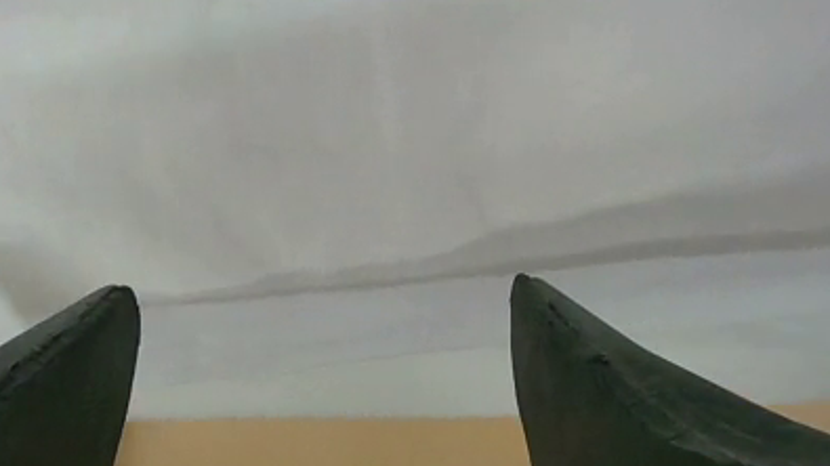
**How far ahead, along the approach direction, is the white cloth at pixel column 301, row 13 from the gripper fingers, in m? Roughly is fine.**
0.14 m

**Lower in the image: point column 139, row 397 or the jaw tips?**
point column 139, row 397

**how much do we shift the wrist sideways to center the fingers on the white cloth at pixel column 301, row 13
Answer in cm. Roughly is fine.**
1 cm to the left

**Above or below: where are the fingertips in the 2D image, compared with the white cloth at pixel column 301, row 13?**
below

